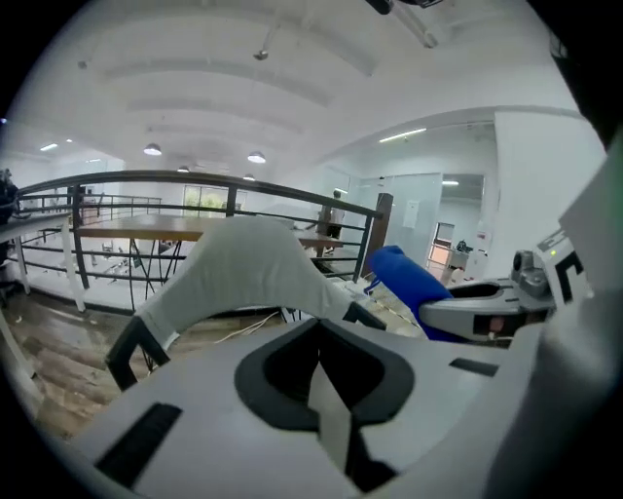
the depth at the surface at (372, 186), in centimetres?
397 centimetres.
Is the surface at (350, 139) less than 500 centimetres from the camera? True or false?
True.
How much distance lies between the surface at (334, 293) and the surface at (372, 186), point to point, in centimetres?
439 centimetres.
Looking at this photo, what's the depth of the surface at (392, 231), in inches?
137 inches.
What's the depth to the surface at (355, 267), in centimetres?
170 centimetres.
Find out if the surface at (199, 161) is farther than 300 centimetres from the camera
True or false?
True.
